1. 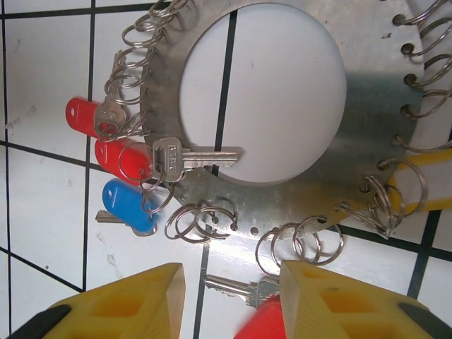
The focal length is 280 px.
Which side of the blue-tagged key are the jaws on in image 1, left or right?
right

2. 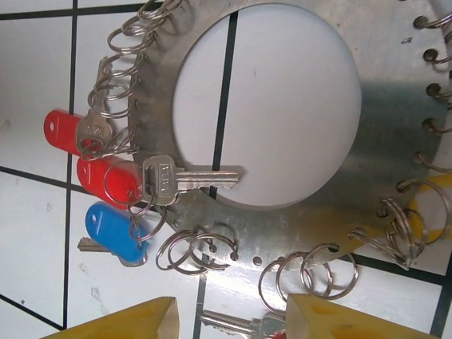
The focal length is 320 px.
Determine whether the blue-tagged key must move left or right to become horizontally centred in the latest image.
right

